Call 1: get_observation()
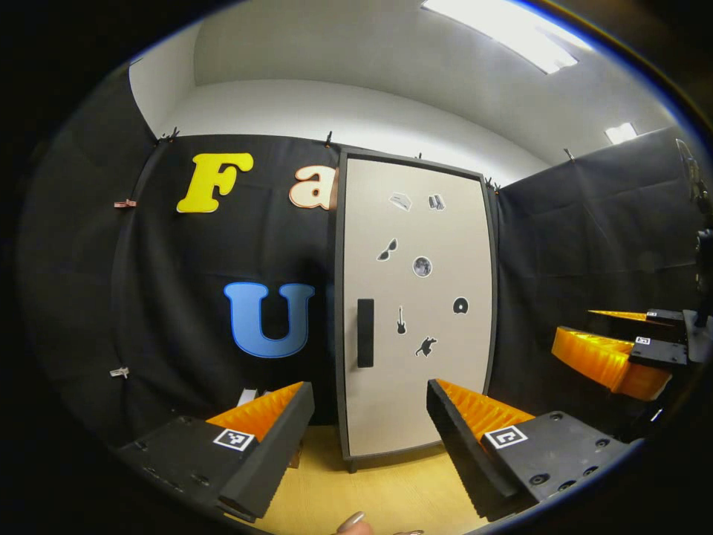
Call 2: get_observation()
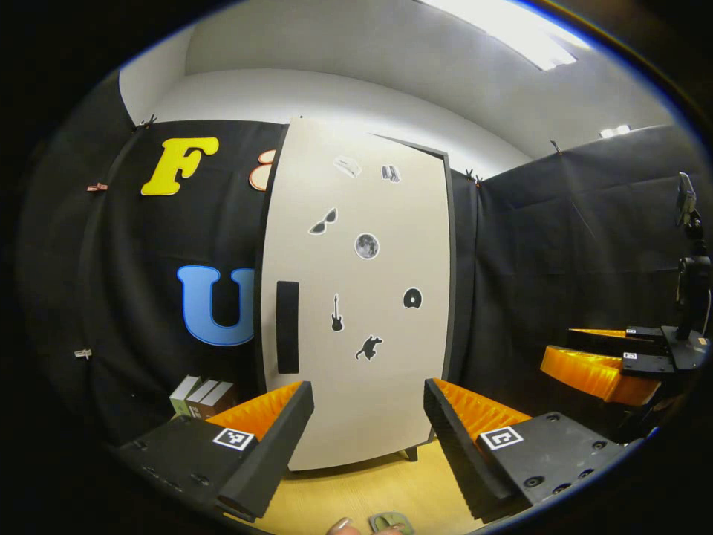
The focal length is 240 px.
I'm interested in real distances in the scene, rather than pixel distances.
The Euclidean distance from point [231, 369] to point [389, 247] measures 73.1 cm.
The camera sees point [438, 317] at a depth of 45.7 cm.
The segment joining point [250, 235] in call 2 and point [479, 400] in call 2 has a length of 84.3 cm.
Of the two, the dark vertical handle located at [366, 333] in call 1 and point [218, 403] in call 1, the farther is point [218, 403] in call 1.
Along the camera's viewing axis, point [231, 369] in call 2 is 69.2 cm out.
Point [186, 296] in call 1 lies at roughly 70.0 cm from the camera.
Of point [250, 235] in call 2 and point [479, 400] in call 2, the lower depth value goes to point [479, 400] in call 2.
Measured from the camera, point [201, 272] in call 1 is 73.4 cm away.
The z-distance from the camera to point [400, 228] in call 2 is 45.1 cm.
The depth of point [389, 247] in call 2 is 43.8 cm.
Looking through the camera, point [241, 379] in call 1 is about 72.4 cm away.
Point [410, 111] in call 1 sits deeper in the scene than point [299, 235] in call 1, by 37.0 cm.
